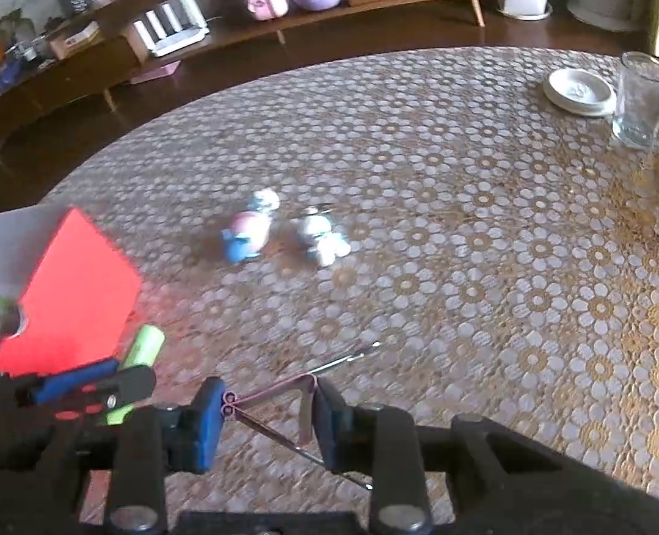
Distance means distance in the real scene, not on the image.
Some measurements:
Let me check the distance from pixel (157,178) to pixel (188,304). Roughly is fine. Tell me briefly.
Roughly 199 millimeters in a straight line.
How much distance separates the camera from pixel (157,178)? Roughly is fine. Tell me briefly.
Around 492 millimeters.
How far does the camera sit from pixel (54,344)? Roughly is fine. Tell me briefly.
It's about 288 millimeters away.
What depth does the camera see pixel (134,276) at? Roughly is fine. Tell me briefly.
That's 382 millimeters.
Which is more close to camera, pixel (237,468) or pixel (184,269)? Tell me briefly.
Pixel (237,468), I think.
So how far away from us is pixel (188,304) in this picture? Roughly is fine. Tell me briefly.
It's about 368 millimeters away.
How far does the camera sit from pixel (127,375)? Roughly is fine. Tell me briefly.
The depth is 210 millimeters.
